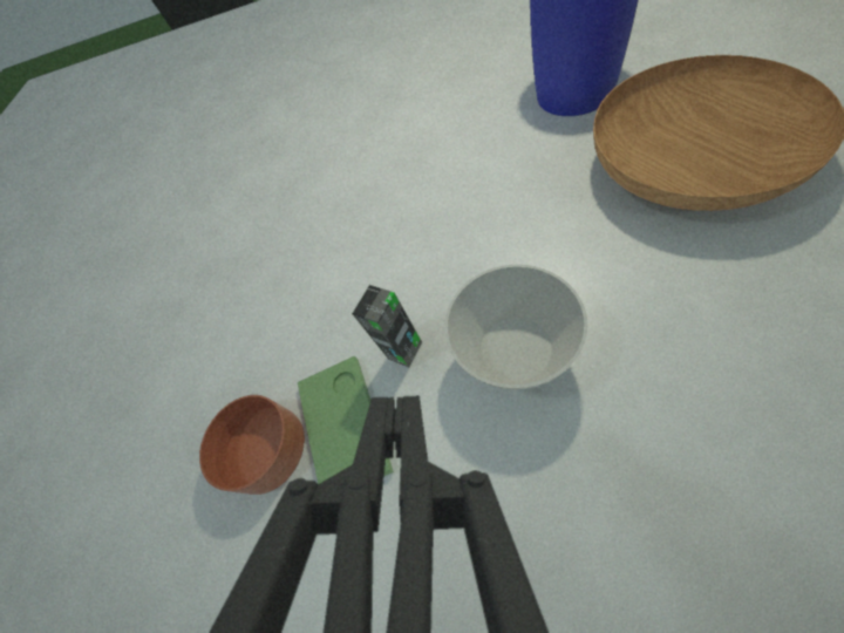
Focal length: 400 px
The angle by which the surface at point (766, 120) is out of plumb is 60°.
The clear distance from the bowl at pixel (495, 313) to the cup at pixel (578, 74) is 23.3 cm.
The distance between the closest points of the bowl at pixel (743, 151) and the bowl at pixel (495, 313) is 11.2 cm.
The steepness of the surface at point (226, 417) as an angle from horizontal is 89°.
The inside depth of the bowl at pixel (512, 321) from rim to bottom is 4.5 cm.
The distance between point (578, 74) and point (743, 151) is 16.5 cm.
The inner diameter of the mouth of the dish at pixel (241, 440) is 6.9 cm.
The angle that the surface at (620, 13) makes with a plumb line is 1°.
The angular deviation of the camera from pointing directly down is 32°.
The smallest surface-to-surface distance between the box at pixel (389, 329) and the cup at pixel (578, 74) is 29.6 cm.
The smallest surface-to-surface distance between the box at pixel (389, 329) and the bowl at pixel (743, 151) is 21.0 cm.
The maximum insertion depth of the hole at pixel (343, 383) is 0.4 cm.
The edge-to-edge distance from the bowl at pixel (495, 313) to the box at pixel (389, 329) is 3.1 cm.
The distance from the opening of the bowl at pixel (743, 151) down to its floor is 3.9 cm.
